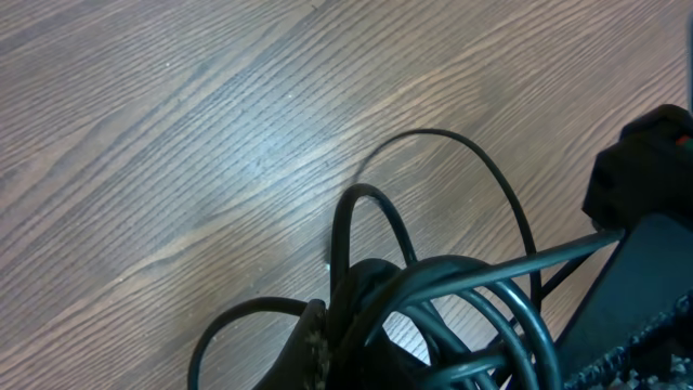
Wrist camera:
The depth of the surface at (181, 99) is 317 mm.
The real-world distance between the surface at (584, 350) and the surface at (162, 236) is approximately 314 mm.
A string stretched from the surface at (552, 191) to the surface at (183, 181) would measure 400 mm.
